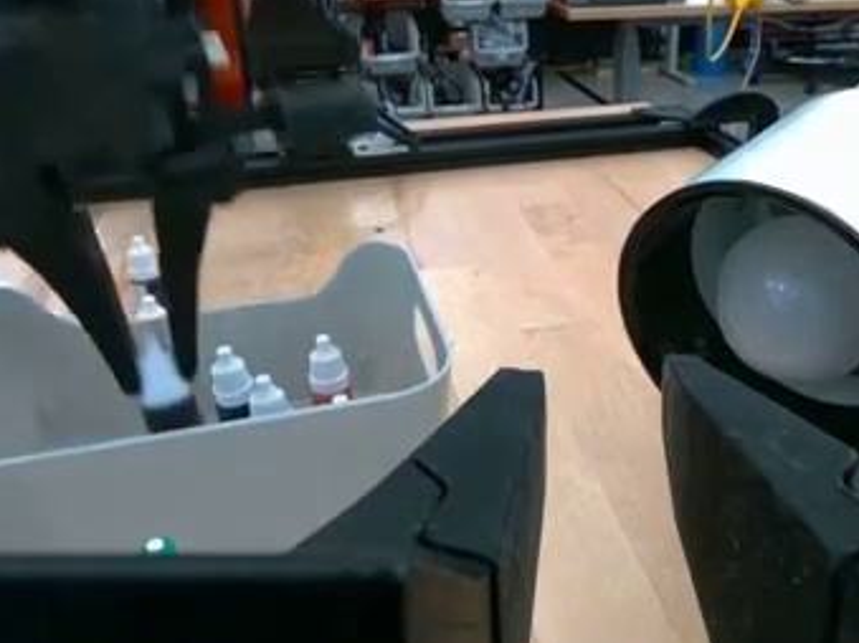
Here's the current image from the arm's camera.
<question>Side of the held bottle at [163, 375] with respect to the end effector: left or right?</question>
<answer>Left.</answer>
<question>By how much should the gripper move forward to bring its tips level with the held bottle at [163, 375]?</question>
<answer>161 mm.</answer>
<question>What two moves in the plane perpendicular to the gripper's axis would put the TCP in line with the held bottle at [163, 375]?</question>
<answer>Left by 140 mm, down by 92 mm.</answer>
